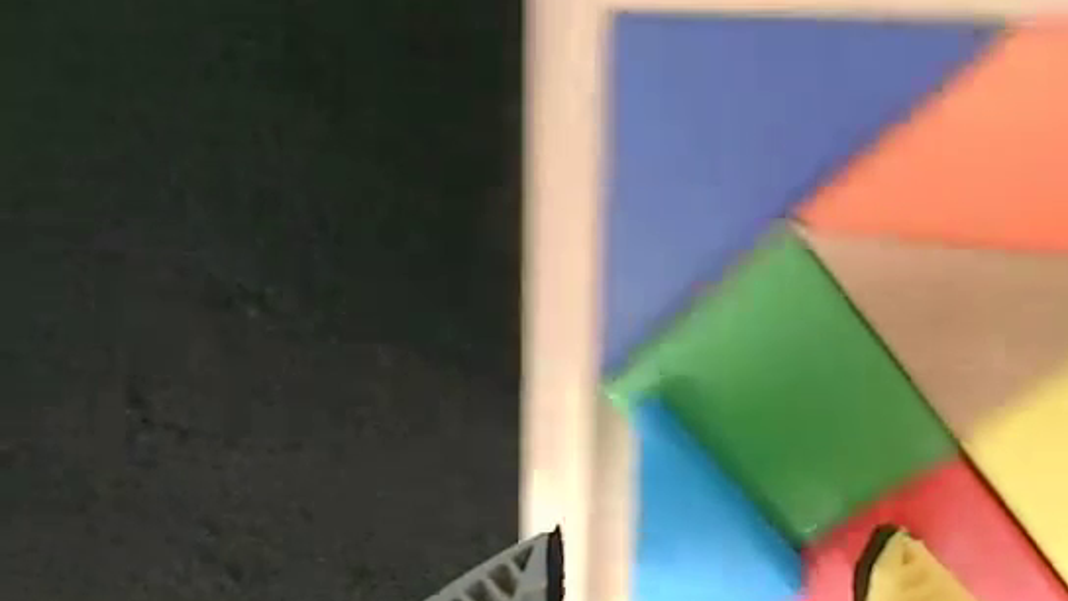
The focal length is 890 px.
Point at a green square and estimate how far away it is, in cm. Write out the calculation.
Location: (796, 387)
Endpoints: (693, 303), (864, 505)
Apparent span = √((864 − 693)² + (505 − 303)²) = 265 px
True span ≈ 4.0 cm
Distance = focal length × true span ÷ apparent span = 890 × 4.0 ÷ 265 = 13.4 cm
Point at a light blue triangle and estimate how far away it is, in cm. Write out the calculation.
Location: (697, 558)
Endpoints: (634, 552), (799, 555)
Apparent span = √((799 − 634)² + (555 − 552)²) = 165 px
True span ≈ 2.6 cm
Distance = focal length × true span ÷ apparent span = 890 × 2.6 ÷ 165 = 14.0 cm
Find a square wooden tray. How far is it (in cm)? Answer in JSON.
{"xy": [560, 262], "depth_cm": 13.9}
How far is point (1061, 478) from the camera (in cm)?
12.6
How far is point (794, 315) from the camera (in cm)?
13.1
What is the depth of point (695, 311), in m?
0.135
